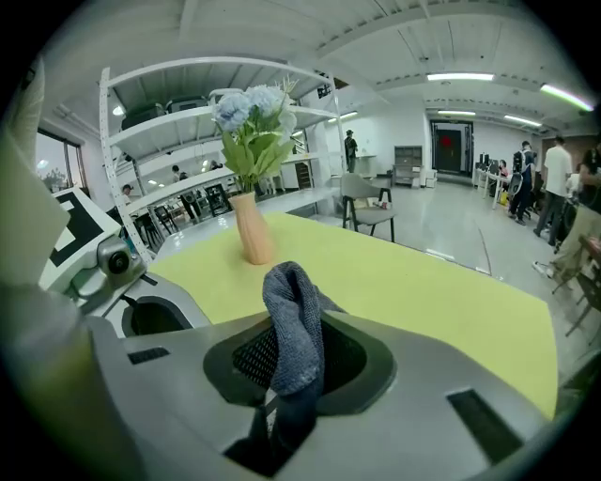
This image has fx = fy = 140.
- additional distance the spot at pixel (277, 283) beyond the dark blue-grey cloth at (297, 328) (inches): 1
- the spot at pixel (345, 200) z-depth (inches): 46
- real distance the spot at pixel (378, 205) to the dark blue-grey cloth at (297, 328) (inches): 60
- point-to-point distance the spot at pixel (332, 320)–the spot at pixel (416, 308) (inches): 5
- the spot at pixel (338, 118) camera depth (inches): 49
